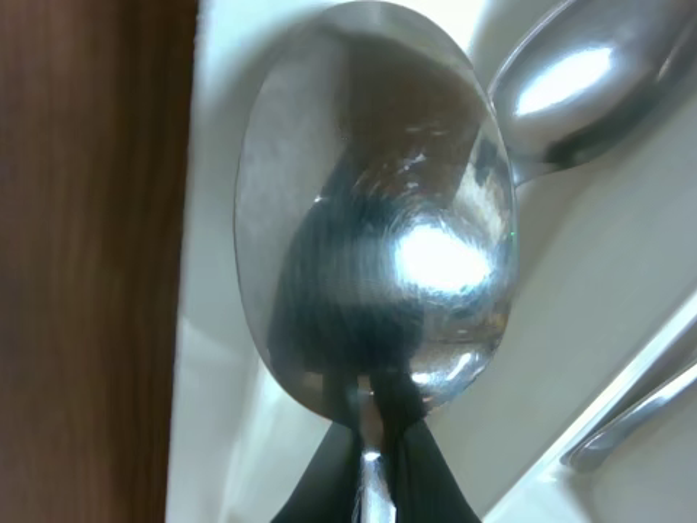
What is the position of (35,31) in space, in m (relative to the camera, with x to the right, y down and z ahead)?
(-0.079, -0.058, 0.122)

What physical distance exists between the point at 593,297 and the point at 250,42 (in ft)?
0.39

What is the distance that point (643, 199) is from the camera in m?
0.12

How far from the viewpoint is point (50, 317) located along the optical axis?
18.5 centimetres

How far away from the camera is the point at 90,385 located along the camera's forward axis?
210 mm

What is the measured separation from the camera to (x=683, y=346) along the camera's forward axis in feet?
0.59

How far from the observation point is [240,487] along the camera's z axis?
0.20 m

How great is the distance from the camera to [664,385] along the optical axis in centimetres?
19.6

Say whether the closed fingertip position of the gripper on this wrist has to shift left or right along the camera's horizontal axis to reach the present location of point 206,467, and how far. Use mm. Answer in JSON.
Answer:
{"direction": "left", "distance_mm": 53}

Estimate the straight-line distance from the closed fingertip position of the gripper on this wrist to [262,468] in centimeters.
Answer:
12.3

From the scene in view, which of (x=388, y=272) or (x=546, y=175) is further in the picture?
(x=546, y=175)

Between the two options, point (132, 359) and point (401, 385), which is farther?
point (132, 359)

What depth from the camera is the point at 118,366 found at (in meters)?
0.20

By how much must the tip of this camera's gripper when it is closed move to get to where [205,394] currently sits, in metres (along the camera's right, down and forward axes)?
(-0.048, 0.005, 0.047)

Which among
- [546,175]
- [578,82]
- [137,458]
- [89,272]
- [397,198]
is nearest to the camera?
[397,198]

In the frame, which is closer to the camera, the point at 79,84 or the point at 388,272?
the point at 388,272

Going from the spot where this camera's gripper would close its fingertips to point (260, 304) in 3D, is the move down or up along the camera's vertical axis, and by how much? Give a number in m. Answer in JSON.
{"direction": "up", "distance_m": 0.026}

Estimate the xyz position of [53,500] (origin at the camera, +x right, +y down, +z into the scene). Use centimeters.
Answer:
(-16.7, 13.6, 27.6)

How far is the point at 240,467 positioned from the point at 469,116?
166 millimetres

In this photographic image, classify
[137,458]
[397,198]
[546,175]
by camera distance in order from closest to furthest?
[397,198]
[546,175]
[137,458]

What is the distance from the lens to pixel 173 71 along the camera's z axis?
12.7 cm

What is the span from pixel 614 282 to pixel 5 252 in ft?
0.64

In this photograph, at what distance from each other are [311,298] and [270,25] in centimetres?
6.8

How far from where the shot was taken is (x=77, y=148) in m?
0.14

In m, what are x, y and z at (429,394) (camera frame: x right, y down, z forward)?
(0.016, 0.026, 0.092)

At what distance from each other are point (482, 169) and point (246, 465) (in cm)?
16.2

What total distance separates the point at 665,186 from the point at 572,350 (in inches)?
2.16
